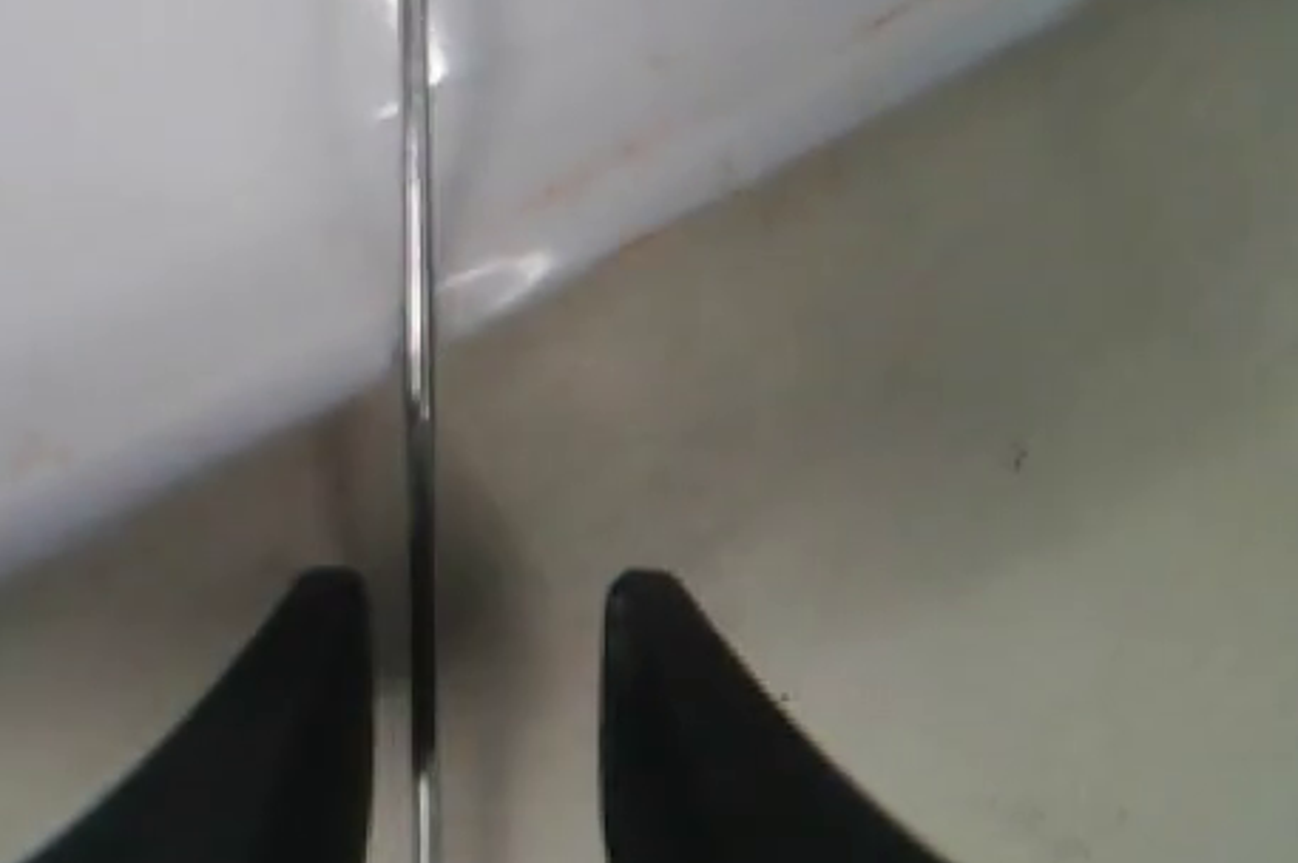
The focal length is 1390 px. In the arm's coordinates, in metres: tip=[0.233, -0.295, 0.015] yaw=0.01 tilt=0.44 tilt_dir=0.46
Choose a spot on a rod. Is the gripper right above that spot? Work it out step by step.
Rod: pixel (430, 574)
Where the gripper would land: (437, 612)
Error right in the image ≈ 0.000 m
Error up in the image ≈ 0.003 m
Image right, in the arm's axes = (cos(yaw), sin(yaw)) = (cos(0.01), sin(0.01)) = (1.000, 0.010)
Image up, in the arm's axes = (-sin(yaw), cos(yaw)) = (-0.010, 1.000)
Move = error right · image right + error up · image up = 0.000 · (1.000, 0.010) + 0.003 · (-0.010, 1.000) = (0.000, 0.003) m
Goal = tip + move = (0.233, -0.295) + (0.000, 0.003) = (0.233, -0.292) m
Distance to move = √(0.000² + 0.003²) = 0.003 m
Lined up (within 0.02 m)? 0.003 < 0.02, so yes
